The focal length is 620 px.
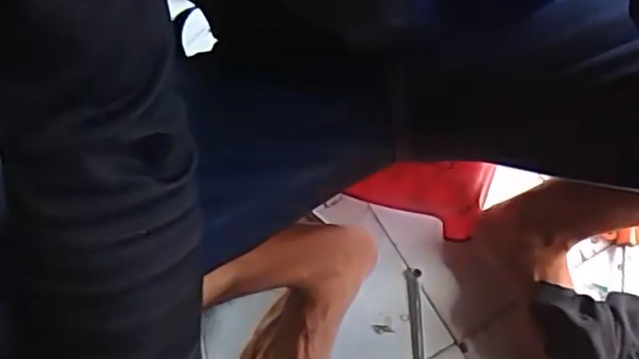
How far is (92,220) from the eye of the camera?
305 millimetres

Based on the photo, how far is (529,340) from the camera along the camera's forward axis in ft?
2.029

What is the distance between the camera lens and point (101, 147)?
296 millimetres

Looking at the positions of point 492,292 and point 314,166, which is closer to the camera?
point 314,166

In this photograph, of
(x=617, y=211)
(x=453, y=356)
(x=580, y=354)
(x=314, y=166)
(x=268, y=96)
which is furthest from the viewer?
(x=453, y=356)

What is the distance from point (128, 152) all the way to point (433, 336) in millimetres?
467

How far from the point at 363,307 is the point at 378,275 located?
39 mm

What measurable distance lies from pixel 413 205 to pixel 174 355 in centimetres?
35.8

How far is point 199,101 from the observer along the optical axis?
0.373m

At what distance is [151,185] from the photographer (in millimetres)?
315

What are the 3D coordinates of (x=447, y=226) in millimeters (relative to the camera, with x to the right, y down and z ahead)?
(141, 51, 682)

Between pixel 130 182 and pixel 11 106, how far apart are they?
62 mm

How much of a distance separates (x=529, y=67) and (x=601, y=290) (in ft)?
1.091

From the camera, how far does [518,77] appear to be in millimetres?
460

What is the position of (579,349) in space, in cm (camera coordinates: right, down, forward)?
(23.9, 15.6, 56.9)

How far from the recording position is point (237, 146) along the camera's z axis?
0.387 m

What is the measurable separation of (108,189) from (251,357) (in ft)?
1.367

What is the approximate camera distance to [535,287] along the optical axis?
24.33 inches

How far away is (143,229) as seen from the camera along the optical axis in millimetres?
320

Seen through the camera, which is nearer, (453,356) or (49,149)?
(49,149)

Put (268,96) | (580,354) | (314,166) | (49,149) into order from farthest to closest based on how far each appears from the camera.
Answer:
(580,354) → (314,166) → (268,96) → (49,149)

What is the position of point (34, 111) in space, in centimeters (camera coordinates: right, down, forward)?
(-12.4, -3.0, 27.7)

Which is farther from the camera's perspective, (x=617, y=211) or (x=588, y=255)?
(x=588, y=255)
